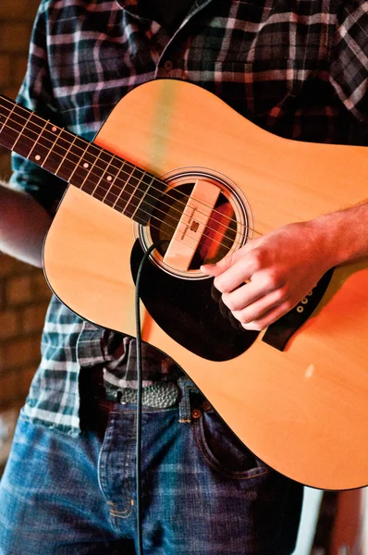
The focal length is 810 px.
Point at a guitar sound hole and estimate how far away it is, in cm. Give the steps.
Location: (211, 233)
Edge pixels: (154, 209), (233, 241)
Span in pixels = sqrt((233 - 154)**2 + (241 - 209)**2) = 85 px
True span ~ 9.6 cm
Distance = focal length * true span / span in pixels = 810 * 9.6 / 85 = 91.5 cm
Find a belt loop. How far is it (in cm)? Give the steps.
Location: (186, 399)
Edge pixels: (184, 423), (187, 377)
Span in pixels = sqrt((187 - 184)**2 + (423 - 377)**2) = 46 px
True span ~ 5.4 cm
Distance = focal length * true span / span in pixels = 810 * 5.4 / 46 = 95.1 cm
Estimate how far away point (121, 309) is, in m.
0.935
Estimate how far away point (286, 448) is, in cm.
88.5
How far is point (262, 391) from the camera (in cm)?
89.1
